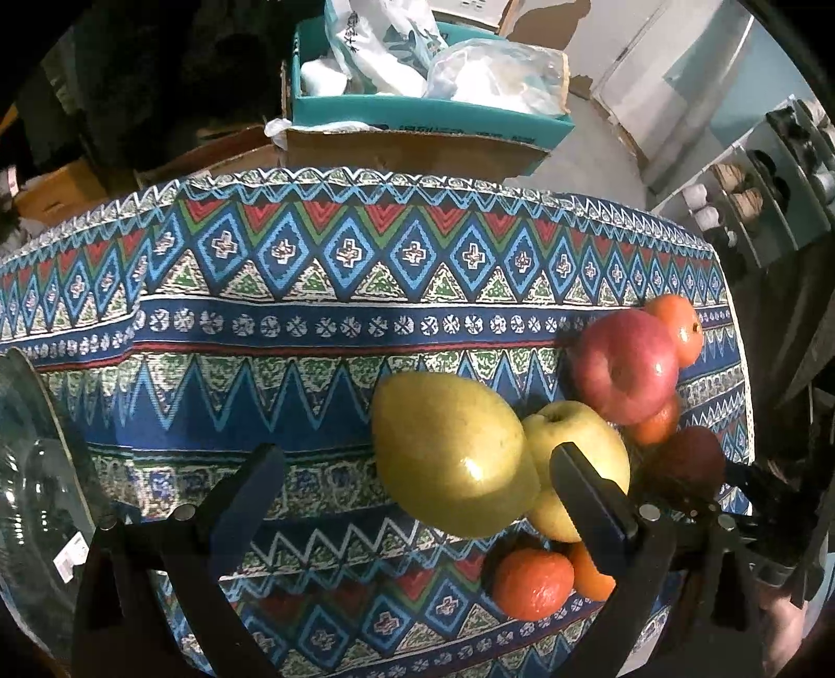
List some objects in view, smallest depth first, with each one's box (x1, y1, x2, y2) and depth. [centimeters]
1. yellow apple: [371, 372, 540, 538], 11.0 cm
2. yellow apple: [522, 401, 630, 543], 13.9 cm
3. red apple: [571, 309, 678, 425], 14.9 cm
4. white plastic bag: [264, 118, 378, 151], 25.1 cm
5. teal cardboard box: [291, 17, 574, 150], 25.9 cm

